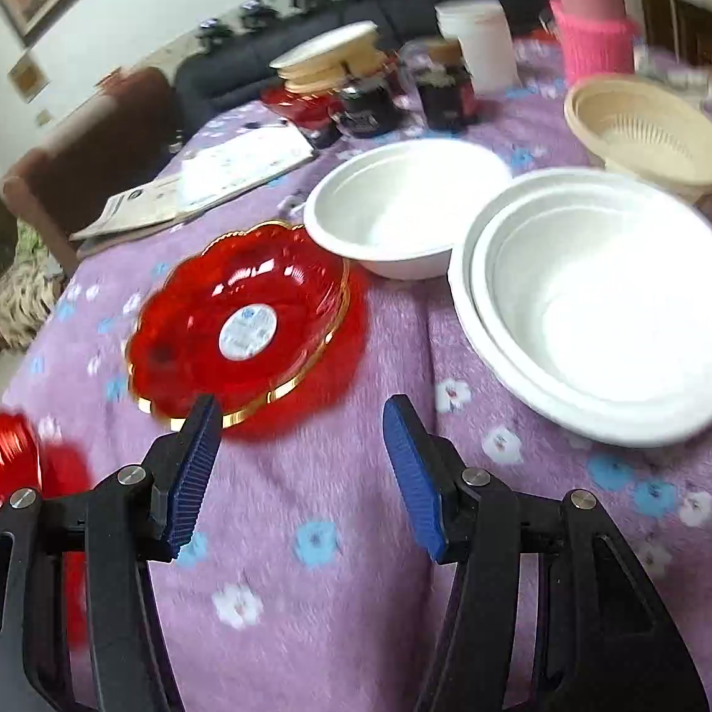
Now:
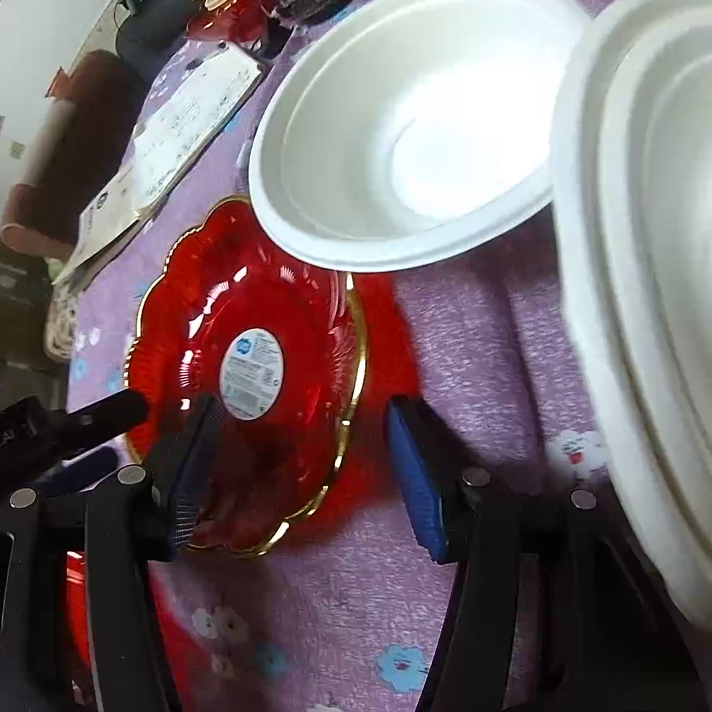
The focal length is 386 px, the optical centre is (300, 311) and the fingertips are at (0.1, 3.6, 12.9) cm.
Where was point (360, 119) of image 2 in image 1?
[374, 205]
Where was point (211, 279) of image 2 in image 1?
[237, 268]
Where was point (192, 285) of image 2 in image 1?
[219, 268]
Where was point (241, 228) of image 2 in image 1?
[276, 241]
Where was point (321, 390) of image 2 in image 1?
[297, 346]
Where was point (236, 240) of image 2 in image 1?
[269, 247]
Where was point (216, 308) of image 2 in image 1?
[233, 287]
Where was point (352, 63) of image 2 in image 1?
[383, 172]
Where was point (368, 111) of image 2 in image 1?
[381, 203]
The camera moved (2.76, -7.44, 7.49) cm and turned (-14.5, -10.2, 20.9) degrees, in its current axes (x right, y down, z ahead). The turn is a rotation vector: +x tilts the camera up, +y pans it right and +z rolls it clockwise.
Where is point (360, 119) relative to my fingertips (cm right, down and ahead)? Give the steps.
Match in image 1: (374, 205)
Lens distortion: too large to triangulate
Depth ≈ 14.6 cm
Right of the camera ≈ 2.5 cm
Down from the camera ≈ -8.1 cm
From the fingertips = (right, down, depth) - fingertips = (2.5, -8.1, 14.6) - (0.1, 3.6, 12.9) = (2.4, -11.7, 1.7) cm
Would the fingertips close on that exact spot? no
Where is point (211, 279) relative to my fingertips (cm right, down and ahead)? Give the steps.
Match in image 1: (237, 268)
Lens distortion: small
Without the rotation = (237, 268) rotated by (14.5, 10.2, -20.9) degrees = (274, 182)
Shift in y = 182 - 279 = -97 px
Pixels from centre = 182 - 311 = -129 px
Depth = (focal length × move down - pixels from centre × move ahead) / shift = (386 × (-7.44) - (-129) × 7.49) / (-97) = (-2871.84 - (-966.21)) / (-97) = -1905.63 / (-97) = 19.6 cm
Right of the camera = (x - centre x) × depth / focal length = (211 - 300) × 19.6 / 386 = -4.5 cm
Down from the camera = (y - centre y) × depth / focal length = (279 - 311) × 19.6 / 386 = -1.6 cm
From the fingertips = (right, down, depth) - fingertips = (-4.5, -1.6, 19.6) - (0.1, 3.6, 12.9) = (-4.6, -5.2, 6.7) cm
Would the fingertips close on that exact spot? no
